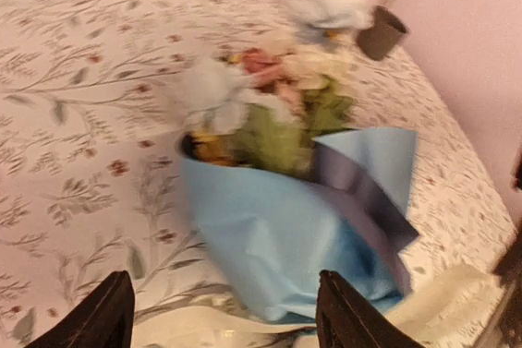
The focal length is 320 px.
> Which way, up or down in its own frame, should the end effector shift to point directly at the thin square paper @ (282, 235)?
Down
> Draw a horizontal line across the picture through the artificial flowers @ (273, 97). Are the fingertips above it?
No
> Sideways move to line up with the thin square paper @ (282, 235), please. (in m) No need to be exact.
Right by 0.04 m
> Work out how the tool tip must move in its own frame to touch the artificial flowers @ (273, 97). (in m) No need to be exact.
Right by 0.04 m, up by 0.01 m, forward by 0.17 m
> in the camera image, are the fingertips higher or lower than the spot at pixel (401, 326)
Higher
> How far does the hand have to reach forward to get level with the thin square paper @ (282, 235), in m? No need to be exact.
0.08 m
